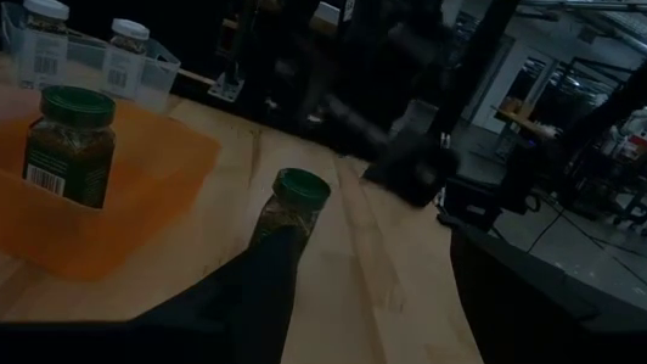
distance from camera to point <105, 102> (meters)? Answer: 0.300 m
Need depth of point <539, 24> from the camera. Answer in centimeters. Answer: 413.7 cm
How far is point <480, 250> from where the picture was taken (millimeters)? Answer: 86 mm
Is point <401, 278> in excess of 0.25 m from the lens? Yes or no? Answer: yes
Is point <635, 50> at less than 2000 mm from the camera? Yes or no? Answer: no
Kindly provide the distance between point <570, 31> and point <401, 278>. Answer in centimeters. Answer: 476.3 cm
